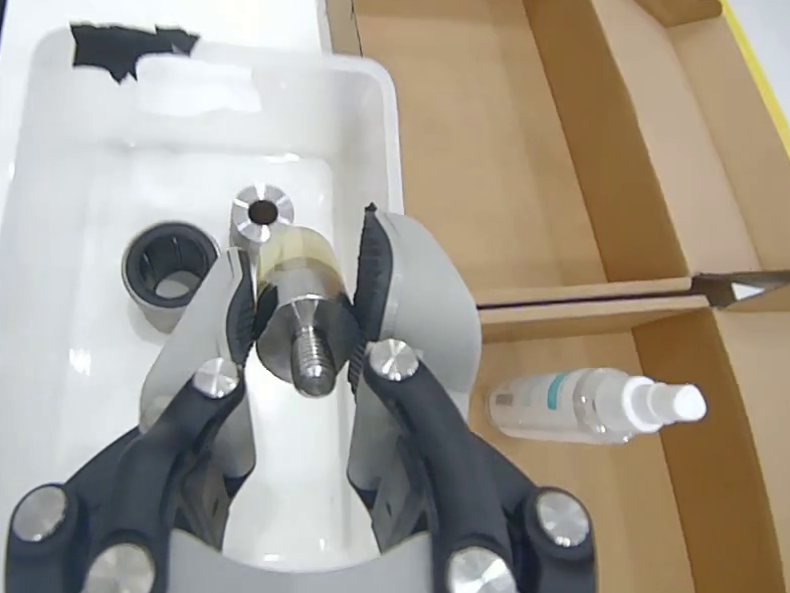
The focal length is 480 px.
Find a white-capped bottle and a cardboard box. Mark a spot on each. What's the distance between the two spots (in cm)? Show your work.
White-capped bottle: pixel (604, 405), depth ~ 23.3 cm
Cardboard box: pixel (586, 126), depth ~ 39.8 cm
Gap in the image plane ~ 19.8 cm
Depth gap = 39.8 - 23.3 = 16.5 cm
Straight-line distance = sqrt(gap in the image plane**2 + depth gap**2) = sqrt(19.8**2 + 16.5**2) = 25.8 cm
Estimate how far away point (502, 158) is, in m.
0.398
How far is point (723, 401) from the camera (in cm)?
30.2
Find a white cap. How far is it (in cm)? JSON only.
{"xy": [657, 402], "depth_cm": 21.1}
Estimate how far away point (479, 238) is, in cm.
36.9
